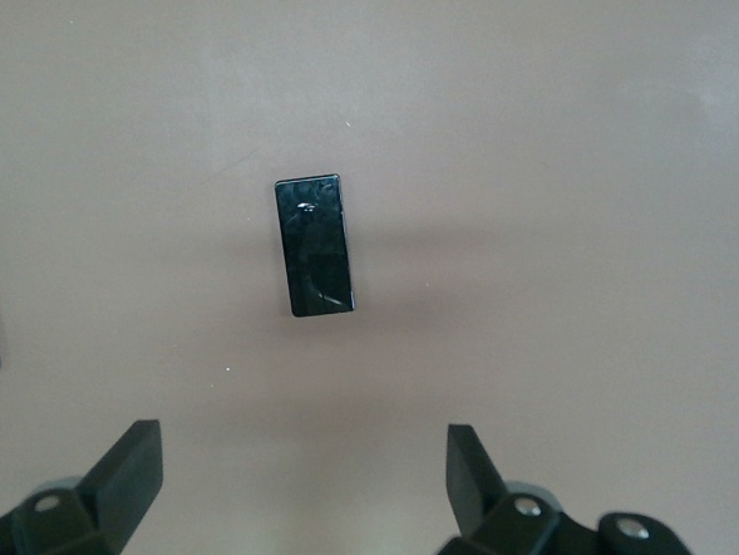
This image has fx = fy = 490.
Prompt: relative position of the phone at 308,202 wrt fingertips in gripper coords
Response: Left 2.2 centimeters / up 7.7 centimeters / forward 39.0 centimeters.

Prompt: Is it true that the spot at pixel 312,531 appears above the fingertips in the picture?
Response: No.

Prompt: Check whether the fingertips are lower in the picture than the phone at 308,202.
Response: Yes.

